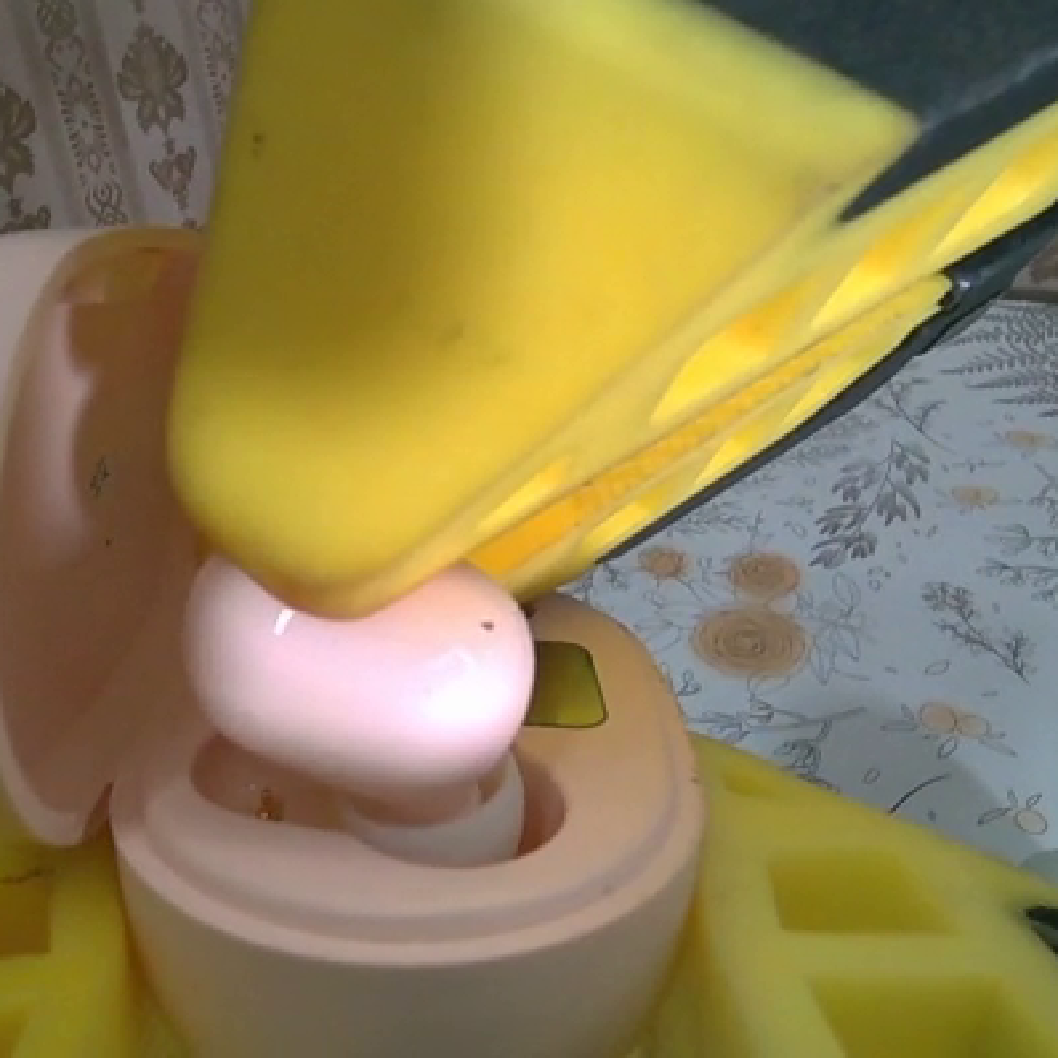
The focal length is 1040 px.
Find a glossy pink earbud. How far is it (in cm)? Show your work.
Location: (365, 673)
Edge pixels: (202, 705), (521, 718)
Size in the image = √((521 − 202)² + (718 − 705)²) = 319 px
Physical size ≈ 1.8 cm
Depth = focal length × physical size ÷ size in the image = 1040 × 1.8 ÷ 319 = 5.9 cm
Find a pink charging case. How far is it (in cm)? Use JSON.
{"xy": [418, 913], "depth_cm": 5.3}
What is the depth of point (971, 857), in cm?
6.6
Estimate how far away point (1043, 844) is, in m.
0.283
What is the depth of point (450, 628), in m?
0.057
